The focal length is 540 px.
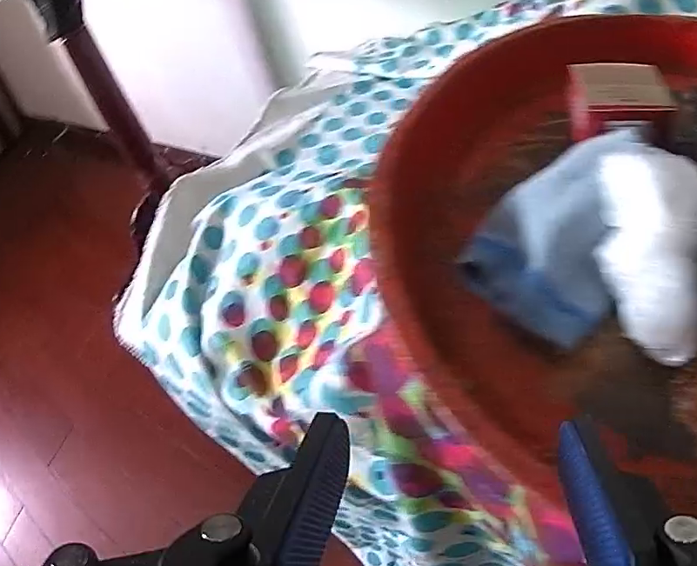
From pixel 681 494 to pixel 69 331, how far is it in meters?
1.329

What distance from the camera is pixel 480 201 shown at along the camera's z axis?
25.4 cm

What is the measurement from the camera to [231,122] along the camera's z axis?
3.626ft

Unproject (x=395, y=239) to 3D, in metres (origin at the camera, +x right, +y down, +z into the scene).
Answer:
(0.018, -0.017, 0.210)

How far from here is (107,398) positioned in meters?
1.036

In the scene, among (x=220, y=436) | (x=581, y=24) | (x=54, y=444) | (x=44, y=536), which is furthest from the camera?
(x=54, y=444)

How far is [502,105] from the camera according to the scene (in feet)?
0.944

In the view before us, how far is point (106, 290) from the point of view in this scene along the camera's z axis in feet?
4.072

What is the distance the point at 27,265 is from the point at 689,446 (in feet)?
5.589

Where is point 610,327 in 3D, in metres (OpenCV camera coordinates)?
(0.103, 0.018, 0.193)

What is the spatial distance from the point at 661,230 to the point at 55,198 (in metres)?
1.851

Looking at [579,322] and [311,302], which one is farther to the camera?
[311,302]

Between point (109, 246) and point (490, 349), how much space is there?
4.430ft

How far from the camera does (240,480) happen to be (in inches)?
33.42

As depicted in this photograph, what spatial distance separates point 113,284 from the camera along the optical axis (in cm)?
124.5

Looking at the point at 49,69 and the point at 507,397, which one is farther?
the point at 49,69

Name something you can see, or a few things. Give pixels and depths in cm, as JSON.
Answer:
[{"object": "light blue cloth", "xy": [531, 248], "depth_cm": 19.5}]

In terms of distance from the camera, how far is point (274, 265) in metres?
0.416
